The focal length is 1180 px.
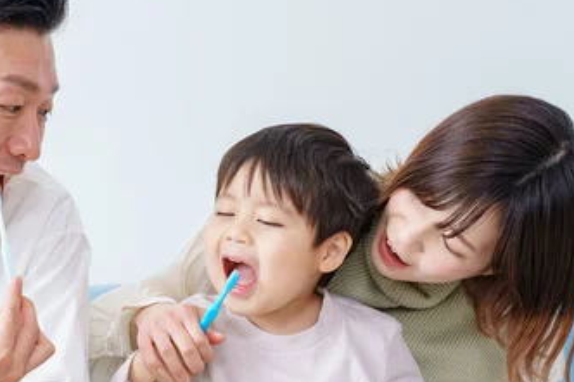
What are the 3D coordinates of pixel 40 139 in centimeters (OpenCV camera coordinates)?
(-30, -6, 143)

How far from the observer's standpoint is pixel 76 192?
6.95 feet

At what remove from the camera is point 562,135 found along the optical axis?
1620mm

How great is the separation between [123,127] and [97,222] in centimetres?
18

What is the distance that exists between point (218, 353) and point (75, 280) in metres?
0.23

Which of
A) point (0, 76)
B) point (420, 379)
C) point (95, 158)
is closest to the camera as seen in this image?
point (0, 76)

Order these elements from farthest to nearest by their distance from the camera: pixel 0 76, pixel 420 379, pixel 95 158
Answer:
pixel 95 158 → pixel 420 379 → pixel 0 76

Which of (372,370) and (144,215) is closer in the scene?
(372,370)

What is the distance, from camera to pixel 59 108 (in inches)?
83.0

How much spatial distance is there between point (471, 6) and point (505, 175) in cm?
73

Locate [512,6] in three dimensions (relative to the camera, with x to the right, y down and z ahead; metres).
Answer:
(0.41, -0.34, 2.21)

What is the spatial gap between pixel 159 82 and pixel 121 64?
75 mm

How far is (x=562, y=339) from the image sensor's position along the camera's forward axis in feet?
5.39

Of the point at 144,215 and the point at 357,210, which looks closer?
the point at 357,210

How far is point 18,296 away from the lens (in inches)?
47.2

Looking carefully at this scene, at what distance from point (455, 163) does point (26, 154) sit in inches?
21.8

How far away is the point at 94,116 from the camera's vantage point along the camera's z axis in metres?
2.11

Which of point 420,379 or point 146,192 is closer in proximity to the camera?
point 420,379

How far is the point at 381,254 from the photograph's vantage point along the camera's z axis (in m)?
1.60

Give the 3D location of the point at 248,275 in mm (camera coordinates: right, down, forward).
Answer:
(-49, 108, 1501)

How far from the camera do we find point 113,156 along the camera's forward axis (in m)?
2.12

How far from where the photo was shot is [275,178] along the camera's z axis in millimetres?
1509

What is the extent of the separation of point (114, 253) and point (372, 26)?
2.05ft
